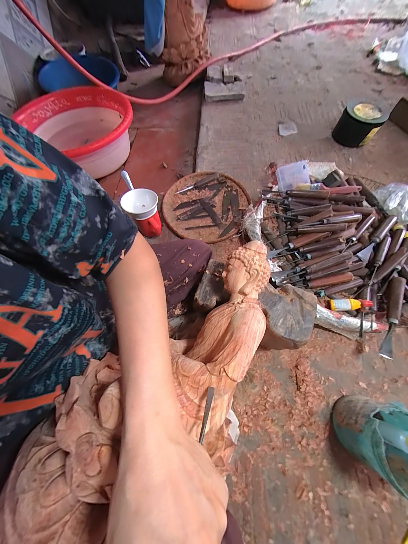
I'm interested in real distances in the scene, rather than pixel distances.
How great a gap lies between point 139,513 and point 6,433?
173 millimetres

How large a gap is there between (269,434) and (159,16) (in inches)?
83.37

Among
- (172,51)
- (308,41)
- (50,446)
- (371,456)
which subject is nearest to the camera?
(50,446)

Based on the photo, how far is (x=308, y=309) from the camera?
0.981 ft

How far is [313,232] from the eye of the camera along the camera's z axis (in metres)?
0.45

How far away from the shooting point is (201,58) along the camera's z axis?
1090 mm

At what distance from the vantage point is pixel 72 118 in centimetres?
86.5

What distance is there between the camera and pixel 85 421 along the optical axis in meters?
0.18

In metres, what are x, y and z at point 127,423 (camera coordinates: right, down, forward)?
(-0.059, 0.117, 0.138)

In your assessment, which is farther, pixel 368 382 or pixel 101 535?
pixel 368 382

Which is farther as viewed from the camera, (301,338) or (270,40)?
(270,40)

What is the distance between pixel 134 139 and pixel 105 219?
0.98 m

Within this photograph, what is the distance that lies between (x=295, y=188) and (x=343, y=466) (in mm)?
638

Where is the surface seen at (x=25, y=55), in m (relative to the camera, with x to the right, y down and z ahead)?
(-0.956, -1.164, 0.960)

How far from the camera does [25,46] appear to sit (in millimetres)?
965

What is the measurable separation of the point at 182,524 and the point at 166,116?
1.32 m

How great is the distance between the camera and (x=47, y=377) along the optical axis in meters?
0.23

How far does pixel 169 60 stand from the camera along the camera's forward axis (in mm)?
1036

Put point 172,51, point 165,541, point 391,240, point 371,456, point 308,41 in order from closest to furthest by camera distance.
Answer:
point 165,541 → point 371,456 → point 391,240 → point 308,41 → point 172,51

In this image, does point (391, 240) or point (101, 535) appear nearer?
point (101, 535)

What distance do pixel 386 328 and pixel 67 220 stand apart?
1.832 feet

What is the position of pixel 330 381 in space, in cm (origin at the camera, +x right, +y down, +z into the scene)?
(27.5, 23.9, 39.0)

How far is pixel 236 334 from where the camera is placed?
21.8cm
